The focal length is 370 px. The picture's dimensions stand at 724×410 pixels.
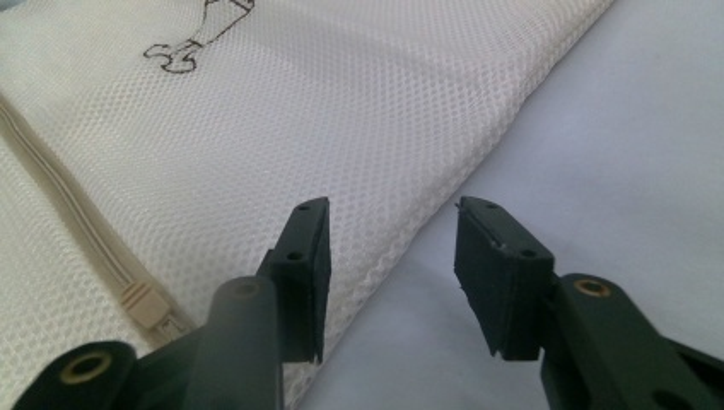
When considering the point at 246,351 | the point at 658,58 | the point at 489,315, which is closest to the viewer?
the point at 246,351

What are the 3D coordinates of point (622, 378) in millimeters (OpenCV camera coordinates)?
(35, 23, 49)

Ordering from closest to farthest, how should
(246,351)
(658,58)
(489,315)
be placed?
(246,351), (489,315), (658,58)

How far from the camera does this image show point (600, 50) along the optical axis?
7.85 inches

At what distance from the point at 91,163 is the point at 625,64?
0.292 m

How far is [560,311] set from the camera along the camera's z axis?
0.219ft

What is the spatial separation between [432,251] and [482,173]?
1.93 inches

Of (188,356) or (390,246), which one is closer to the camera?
(188,356)

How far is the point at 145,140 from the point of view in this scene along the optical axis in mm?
209

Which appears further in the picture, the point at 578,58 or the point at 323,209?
the point at 578,58

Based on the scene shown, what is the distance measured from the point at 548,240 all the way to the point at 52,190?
0.795 feet

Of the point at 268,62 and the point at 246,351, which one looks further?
the point at 268,62

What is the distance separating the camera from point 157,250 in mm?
161

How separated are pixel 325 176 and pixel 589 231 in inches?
4.36

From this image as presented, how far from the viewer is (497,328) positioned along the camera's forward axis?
0.078 meters

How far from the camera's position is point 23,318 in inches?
5.79

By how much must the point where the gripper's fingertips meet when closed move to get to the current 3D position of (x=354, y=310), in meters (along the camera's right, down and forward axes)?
(-0.011, 0.027, 0.013)

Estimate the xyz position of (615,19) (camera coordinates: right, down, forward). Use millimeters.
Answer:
(147, -107, 211)

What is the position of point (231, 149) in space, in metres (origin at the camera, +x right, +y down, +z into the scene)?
(-0.067, -0.029, 0.191)

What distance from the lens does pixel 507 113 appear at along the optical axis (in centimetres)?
17.3

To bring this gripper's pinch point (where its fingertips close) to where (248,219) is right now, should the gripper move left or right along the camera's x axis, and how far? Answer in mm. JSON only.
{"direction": "left", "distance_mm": 56}

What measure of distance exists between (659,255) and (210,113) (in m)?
0.222

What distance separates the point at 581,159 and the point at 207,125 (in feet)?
0.620

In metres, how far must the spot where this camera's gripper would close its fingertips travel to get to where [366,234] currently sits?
0.025

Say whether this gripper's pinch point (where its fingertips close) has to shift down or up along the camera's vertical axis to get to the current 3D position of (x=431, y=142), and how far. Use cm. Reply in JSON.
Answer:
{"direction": "up", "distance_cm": 3.7}

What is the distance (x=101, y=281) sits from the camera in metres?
0.153

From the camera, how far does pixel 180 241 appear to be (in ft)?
0.530
